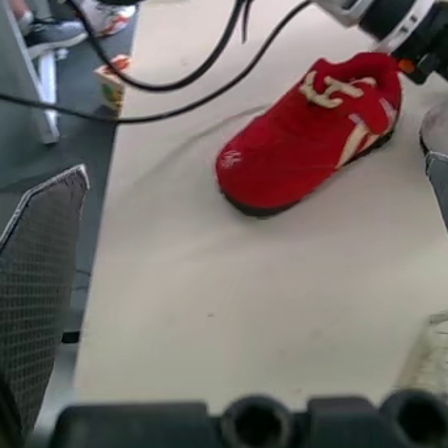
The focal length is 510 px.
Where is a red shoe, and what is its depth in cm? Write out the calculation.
Location: (315, 131)
Edge pixels: (280, 96), (342, 164)
Size in pixels = √((342 − 280)² + (164 − 96)²) = 92 px
Real size ≈ 7.0 cm
Distance from the camera = focal length × real size ÷ size in pixels = 510 × 7.0 ÷ 92 = 38.8 cm
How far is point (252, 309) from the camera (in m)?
0.312
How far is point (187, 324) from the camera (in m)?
0.308
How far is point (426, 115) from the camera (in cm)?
38.6
